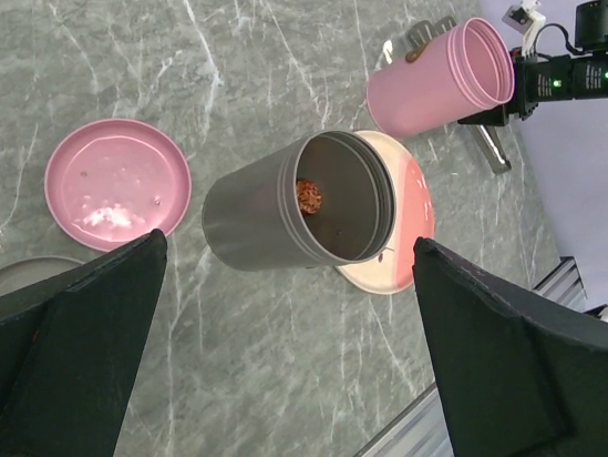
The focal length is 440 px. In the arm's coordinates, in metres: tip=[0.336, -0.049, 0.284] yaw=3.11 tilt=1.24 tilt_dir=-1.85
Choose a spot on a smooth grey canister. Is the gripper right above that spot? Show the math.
Smooth grey canister: pixel (272, 224)
Spot straight below the gripper: (110, 284)
Gap right in the image ≈ 0.085 m
Gap up in the image ≈ 0.043 m
Image right, in the arm's axes = (cos(yaw), sin(yaw)) = (cos(3.11), sin(3.11)) = (-1.000, 0.032)
Image up, in the arm's axes = (-sin(yaw), cos(yaw)) = (-0.032, -1.000)
Move = gap right · image right + gap up · image up = 0.085 · (-1.000, 0.032) + 0.043 · (-0.032, -1.000) = (-0.086, -0.040) m
Goal = tip + move = (0.336, -0.049) + (-0.086, -0.040) = (0.250, -0.089) m
Distance to move = √((-0.086)² + (-0.040)²) = 0.095 m
Lined up (within 0.02 m)? 0.095 ≥ 0.02, so no
